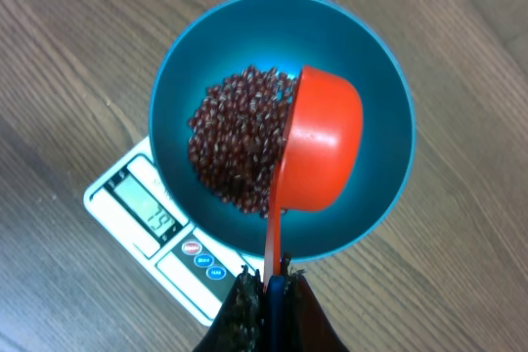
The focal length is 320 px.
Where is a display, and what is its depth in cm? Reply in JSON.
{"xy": [130, 190], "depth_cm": 25.0}
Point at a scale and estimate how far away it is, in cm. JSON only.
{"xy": [193, 264], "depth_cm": 25.7}
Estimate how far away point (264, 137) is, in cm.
24.3
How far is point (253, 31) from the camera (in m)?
0.22
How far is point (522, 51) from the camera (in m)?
0.35
